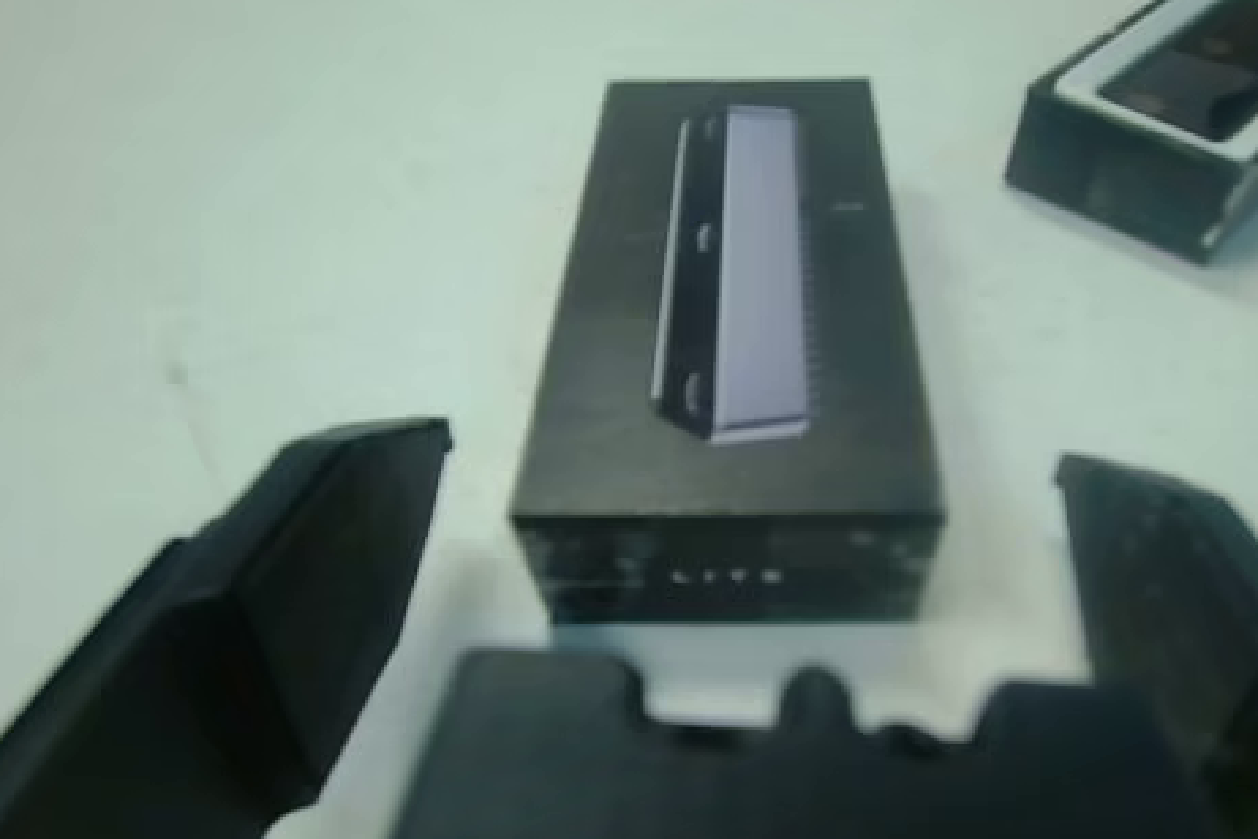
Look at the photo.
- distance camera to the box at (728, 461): 10 centimetres
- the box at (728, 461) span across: 5 centimetres
